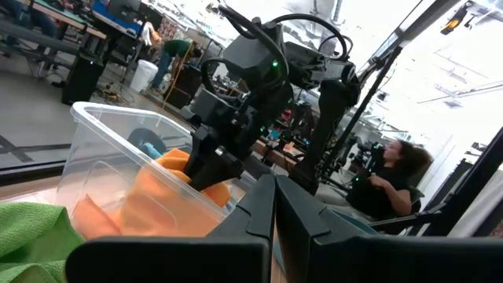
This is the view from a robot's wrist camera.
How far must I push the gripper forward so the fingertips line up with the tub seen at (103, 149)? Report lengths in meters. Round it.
0.19
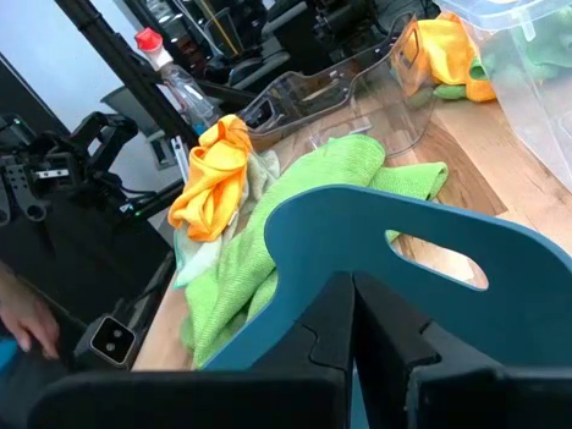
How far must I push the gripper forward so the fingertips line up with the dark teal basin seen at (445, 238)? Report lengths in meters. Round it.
0.05
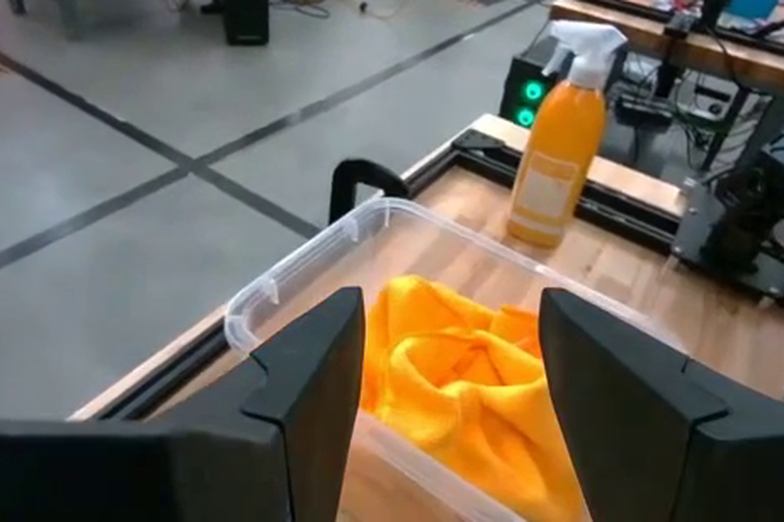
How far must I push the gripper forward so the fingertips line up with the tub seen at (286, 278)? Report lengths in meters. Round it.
0.24
